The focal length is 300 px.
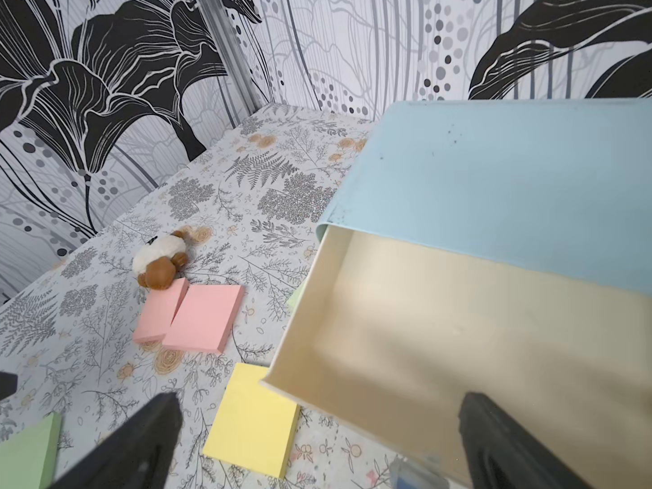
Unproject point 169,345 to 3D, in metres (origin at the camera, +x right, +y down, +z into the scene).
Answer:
(-0.180, 0.108, 0.345)

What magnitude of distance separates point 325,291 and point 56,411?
370 mm

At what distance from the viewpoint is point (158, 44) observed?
58.1 cm

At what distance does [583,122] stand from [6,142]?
737mm

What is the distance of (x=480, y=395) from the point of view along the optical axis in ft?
0.301

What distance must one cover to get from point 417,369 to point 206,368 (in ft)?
0.824

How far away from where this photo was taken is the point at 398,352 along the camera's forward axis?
170 millimetres

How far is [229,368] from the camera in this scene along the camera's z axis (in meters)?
0.322

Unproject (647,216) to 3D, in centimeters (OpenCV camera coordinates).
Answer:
(13.6, -1.1, 13.1)

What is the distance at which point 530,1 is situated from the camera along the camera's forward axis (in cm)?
32.2

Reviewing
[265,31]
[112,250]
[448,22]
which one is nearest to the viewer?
[448,22]

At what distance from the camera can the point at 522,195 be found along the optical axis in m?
0.154

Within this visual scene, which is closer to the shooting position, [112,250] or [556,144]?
[556,144]

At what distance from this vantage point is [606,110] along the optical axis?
0.570ft

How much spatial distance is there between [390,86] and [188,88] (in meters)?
0.443

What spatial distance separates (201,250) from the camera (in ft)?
1.472

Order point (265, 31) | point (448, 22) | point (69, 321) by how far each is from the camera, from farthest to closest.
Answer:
point (265, 31), point (69, 321), point (448, 22)

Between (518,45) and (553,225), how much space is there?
0.322 metres

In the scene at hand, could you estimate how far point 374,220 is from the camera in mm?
169

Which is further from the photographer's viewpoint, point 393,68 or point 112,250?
point 112,250

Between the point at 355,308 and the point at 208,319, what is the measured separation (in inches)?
9.02

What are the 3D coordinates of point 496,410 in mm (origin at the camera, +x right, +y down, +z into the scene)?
(47, 43, 85)

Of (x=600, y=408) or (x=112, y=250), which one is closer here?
(x=600, y=408)
